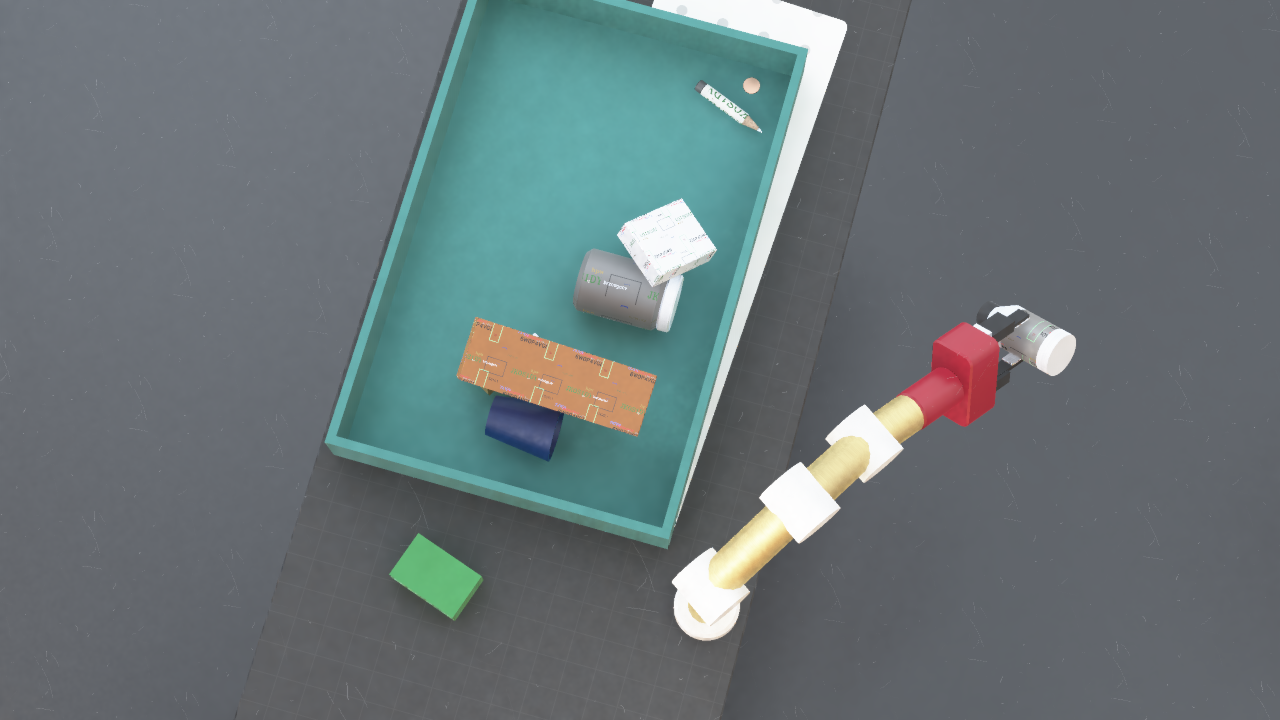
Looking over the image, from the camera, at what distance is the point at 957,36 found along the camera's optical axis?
3322 mm

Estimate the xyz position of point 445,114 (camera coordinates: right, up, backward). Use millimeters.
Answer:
(-228, 288, -2575)

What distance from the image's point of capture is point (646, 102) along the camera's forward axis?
262.0 centimetres

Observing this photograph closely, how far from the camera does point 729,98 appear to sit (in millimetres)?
2621

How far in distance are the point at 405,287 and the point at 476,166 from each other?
16.9cm

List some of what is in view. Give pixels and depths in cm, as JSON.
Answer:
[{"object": "cup", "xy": [524, 426], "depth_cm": 246.8}, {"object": "box", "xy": [556, 376], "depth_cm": 240.1}]

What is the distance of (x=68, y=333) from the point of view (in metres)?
3.221

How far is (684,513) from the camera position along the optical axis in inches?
98.85

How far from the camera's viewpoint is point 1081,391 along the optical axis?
3196 millimetres

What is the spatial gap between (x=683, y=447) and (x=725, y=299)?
0.183 m

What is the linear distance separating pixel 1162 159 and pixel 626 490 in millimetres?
1191

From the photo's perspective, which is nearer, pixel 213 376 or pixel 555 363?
pixel 555 363

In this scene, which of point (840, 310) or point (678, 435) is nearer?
point (678, 435)

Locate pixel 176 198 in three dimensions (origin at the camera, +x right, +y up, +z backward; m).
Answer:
(-0.691, 0.241, -3.268)

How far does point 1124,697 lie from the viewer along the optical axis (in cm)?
309.4

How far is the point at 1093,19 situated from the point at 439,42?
3.257ft

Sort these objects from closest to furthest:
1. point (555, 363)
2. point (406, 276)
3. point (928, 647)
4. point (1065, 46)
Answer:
point (555, 363) → point (406, 276) → point (928, 647) → point (1065, 46)

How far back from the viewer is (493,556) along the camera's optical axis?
2500 mm
